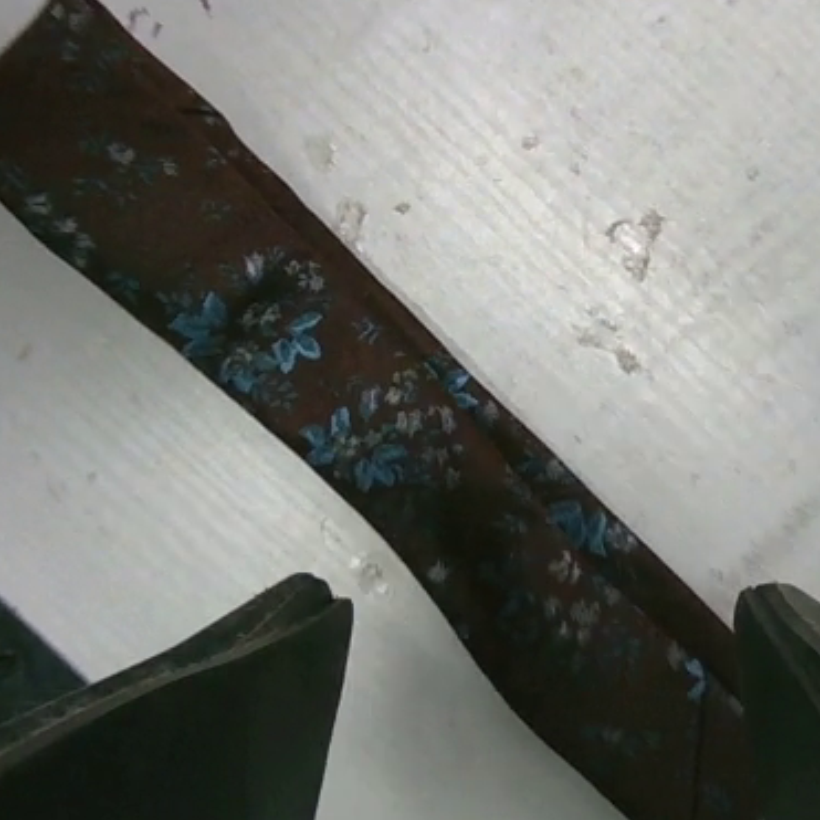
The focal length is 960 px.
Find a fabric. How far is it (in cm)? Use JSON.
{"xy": [85, 135], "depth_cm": 19.2}
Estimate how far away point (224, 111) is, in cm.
20.0
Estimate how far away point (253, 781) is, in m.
0.105
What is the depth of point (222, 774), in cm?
9.6
